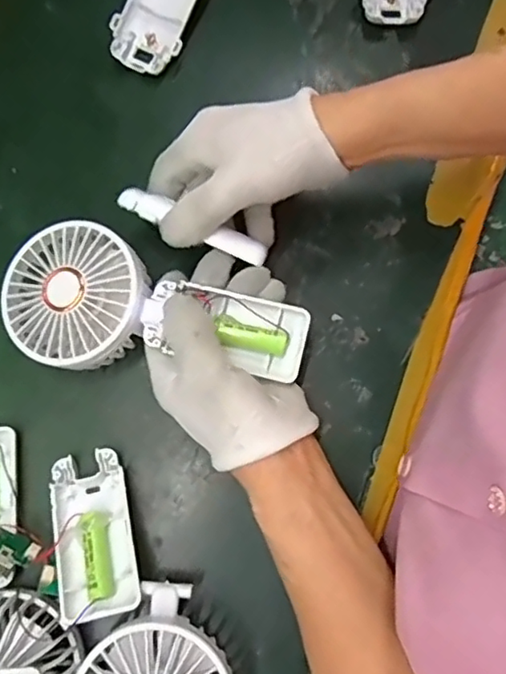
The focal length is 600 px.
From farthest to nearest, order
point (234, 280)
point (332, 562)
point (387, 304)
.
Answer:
point (387, 304), point (234, 280), point (332, 562)

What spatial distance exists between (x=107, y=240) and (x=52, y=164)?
104mm

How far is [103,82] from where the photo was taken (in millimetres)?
427

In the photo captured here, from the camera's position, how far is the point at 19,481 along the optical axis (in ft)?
1.223

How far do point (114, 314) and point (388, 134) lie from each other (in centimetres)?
18.4

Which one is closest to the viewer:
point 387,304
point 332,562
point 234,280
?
point 332,562

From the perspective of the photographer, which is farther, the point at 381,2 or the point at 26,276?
the point at 381,2

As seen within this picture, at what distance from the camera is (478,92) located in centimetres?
32.6

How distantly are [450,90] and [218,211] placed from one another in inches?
5.54

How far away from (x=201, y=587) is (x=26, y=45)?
0.398 m

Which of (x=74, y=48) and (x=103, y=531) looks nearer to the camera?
(x=103, y=531)

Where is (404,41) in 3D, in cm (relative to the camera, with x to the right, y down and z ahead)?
(11.0, -21.5, 43.6)

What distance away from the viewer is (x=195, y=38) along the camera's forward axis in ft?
1.443

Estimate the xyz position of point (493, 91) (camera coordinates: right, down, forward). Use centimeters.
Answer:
(13.0, -13.3, 32.6)

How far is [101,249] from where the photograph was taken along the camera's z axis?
35.8 centimetres

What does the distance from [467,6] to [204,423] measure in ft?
1.196

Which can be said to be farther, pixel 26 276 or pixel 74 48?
pixel 74 48

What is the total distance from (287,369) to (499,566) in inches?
5.95

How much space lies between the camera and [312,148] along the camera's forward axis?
0.321 m

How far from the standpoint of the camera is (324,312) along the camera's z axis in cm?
39.8

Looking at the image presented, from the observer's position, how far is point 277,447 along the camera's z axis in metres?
0.320

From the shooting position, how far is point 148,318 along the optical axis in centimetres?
35.9

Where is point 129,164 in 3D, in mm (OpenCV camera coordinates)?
(-89, -123, 428)
